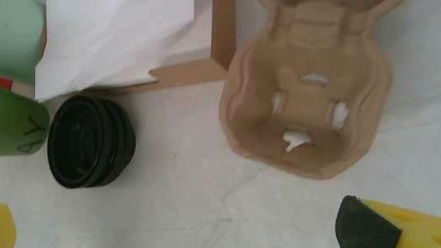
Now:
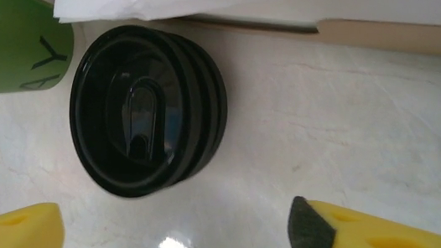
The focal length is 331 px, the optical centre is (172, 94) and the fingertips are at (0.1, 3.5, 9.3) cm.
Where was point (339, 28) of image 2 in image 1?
[164, 73]
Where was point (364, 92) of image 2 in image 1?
[196, 106]
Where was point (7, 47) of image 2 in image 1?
[9, 122]
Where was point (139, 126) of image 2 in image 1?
[85, 152]
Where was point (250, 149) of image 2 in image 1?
[150, 153]
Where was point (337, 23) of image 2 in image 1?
[159, 70]
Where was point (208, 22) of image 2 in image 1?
[117, 89]
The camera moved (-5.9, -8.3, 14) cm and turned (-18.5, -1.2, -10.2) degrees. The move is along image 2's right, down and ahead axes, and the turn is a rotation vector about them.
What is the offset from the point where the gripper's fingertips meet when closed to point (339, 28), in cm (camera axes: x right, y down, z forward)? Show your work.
Match in image 1: (164, 73)
Lens distortion: small
Without the rotation = (164, 73) rotated by (18.5, 1.2, 10.2) degrees = (185, -41)
Parallax in x = 185 - 339 = -154 px
Pixels from centre = 185 - 172 = 13 px
Depth = (focal length × move right - pixels from centre × move ahead) / parallax = (331 × (-5.9) - 13 × 14) / (-154) = (-1952.9 - 182) / (-154) = -2134.9 / (-154) = 13.9 cm
Right of the camera = (x - centre x) × depth / focal length = (339 - 172) × 13.9 / 331 = 7.0 cm
Down from the camera = (y - centre y) × depth / focal length = (28 - 94) × 13.9 / 331 = -2.8 cm
Offset = (right, down, depth) - fingertips = (7.0, -2.8, 13.9) - (0.1, 3.5, 9.3) = (6.9, -6.3, 4.6) cm
Between the fingers? no
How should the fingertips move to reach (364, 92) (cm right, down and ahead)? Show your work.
Match in image 1: (196, 106)
Lens distortion: small
Without the rotation = (196, 106) rotated by (18.5, 1.2, 10.2) degrees = (211, 2)
Parallax in x = 211 - 364 = -153 px
Pixels from centre = 211 - 172 = 39 px
Depth = (focal length × move right - pixels from centre × move ahead) / parallax = (331 × (-5.9) - 39 × 14) / (-153) = (-1952.9 - 546) / (-153) = -2498.9 / (-153) = 16.3 cm
Right of the camera = (x - centre x) × depth / focal length = (364 - 172) × 16.3 / 331 = 9.5 cm
Down from the camera = (y - centre y) × depth / focal length = (92 - 94) × 16.3 / 331 = -0.1 cm
Offset = (right, down, depth) - fingertips = (9.5, -0.1, 16.3) - (0.1, 3.5, 9.3) = (9.4, -3.6, 7.0) cm
Between the fingers? no
